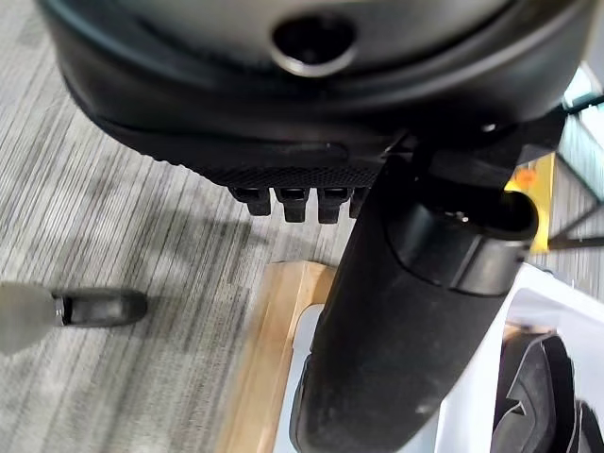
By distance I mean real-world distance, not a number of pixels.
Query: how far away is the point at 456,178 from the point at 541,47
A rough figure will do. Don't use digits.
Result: three centimetres
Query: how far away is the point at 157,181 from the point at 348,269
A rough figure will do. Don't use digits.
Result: fifty-four centimetres
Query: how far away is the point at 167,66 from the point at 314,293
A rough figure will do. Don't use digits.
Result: forty-five centimetres
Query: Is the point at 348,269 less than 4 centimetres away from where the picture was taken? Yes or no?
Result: no
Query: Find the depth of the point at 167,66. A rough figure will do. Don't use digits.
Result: five centimetres
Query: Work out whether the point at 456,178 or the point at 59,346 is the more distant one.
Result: the point at 59,346
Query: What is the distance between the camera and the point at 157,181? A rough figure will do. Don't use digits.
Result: fifty-two centimetres
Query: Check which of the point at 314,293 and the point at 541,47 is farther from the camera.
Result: the point at 314,293
